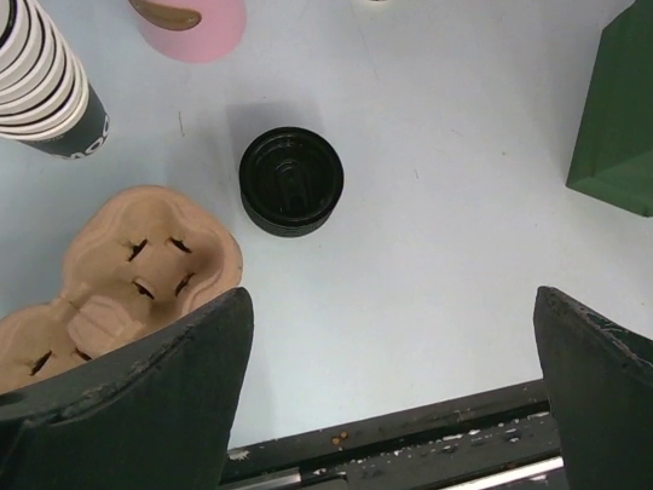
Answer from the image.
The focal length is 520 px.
<question>If this image were a map with north pointing up, which of the brown pulp cup carrier or the pink cup would lie further north? Return JSON.</question>
<answer>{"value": "the pink cup"}</answer>
<question>If the robot was trying to centre the brown pulp cup carrier, did its aim overshoot to the left? Return JSON.</question>
<answer>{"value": "no"}</answer>
<question>To blur out the pink cup for privacy, which half of the image should I blur, right or left? Return JSON.</question>
<answer>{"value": "left"}</answer>
<question>Which side edge of the image is the pink cup close to, right or left? Return JSON.</question>
<answer>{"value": "left"}</answer>
<question>With a left-right mirroring error, which side of the gripper would the brown pulp cup carrier show up on in the camera image, left or right? Return JSON.</question>
<answer>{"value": "right"}</answer>
<question>Suppose the image is rotated 180 degrees. Which of the pink cup or the brown pulp cup carrier would end up nearer the top edge? Return JSON.</question>
<answer>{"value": "the brown pulp cup carrier"}</answer>
